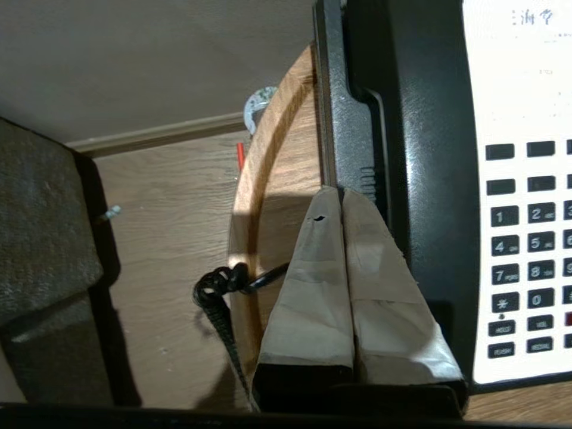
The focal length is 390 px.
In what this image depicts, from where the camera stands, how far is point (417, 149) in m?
0.180

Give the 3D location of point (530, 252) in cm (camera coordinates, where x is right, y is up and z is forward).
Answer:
(12.6, -2.0, 18.9)

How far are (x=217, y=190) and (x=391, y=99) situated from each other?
27.01 inches

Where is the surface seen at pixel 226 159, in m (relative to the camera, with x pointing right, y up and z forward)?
(-0.126, 0.118, 0.840)

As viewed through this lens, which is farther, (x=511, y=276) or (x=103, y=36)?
(x=103, y=36)

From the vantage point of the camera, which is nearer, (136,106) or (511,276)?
(511,276)

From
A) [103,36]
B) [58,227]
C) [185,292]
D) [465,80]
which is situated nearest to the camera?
[465,80]

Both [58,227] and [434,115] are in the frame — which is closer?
[434,115]

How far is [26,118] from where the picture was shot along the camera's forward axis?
58.5 centimetres

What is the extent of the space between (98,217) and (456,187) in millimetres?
787

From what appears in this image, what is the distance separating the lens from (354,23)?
0.564 ft

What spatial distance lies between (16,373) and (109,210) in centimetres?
41.0

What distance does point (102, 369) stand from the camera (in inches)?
26.65

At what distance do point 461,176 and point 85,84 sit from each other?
0.516 meters

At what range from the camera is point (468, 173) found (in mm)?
183

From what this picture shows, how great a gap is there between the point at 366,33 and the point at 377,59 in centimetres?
1.3

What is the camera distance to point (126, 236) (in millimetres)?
824

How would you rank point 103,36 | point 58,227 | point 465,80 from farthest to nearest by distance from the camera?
point 58,227 > point 103,36 > point 465,80

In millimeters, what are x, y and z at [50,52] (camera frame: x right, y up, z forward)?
(-252, 174, 423)

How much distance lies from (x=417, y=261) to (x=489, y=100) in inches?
3.35

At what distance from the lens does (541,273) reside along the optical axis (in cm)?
18.9

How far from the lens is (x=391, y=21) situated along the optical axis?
17.4cm

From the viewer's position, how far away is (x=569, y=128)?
18.3 centimetres
